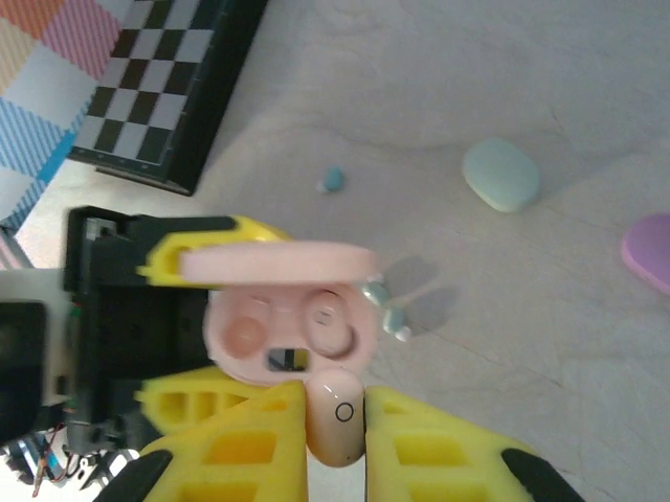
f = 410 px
When you look at this picture and think about how far things are from the camera, which would you say is nearer, the tiny blue bud at column 333, row 181 or the lilac case at column 649, row 254?
lilac case
For this image, determine the depth of the mint case at column 503, row 176. Report lengths in centimetres. Leave out the unit.
29.9
Compute the depth of the spot at pixel column 60, row 103 in camera coordinates. Report lengths in centimetres. Leave out the unit.
58.0
What distance is the spot at pixel column 161, row 309 from the camera at? Report lengths in centimetres. Leave out the unit.
18.4
By how much does the camera's distance to the spot at pixel column 22, row 475 exceed its distance to the spot at pixel column 369, row 68? Report lengths in centimetres. Leave out the unit.
6.5
What's the spatial distance between the mint case at column 503, row 176 and the tiny blue bud at column 333, row 181? Report lengths in centimetres. Leave out the unit.
14.4
